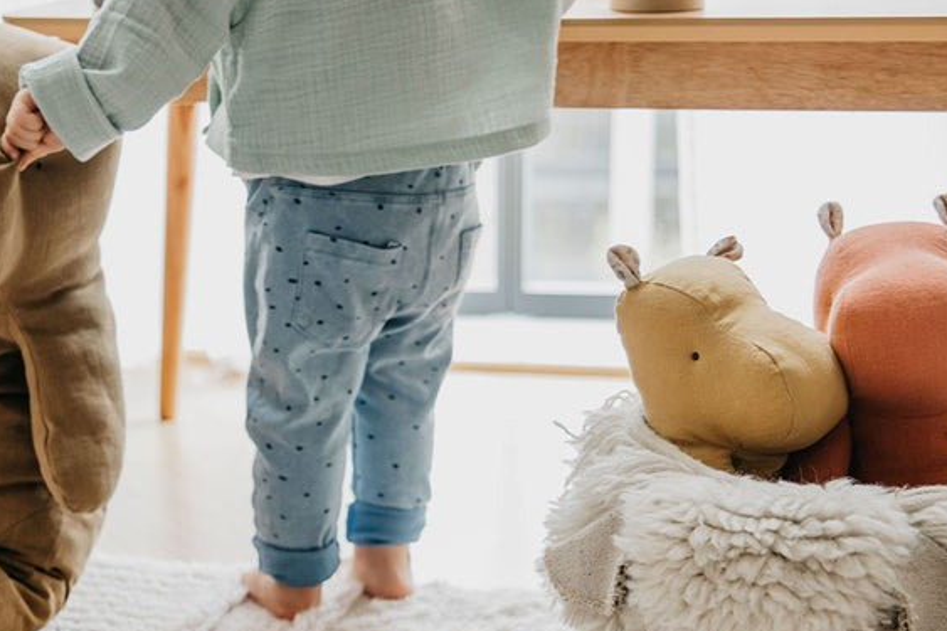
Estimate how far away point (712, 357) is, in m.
0.91
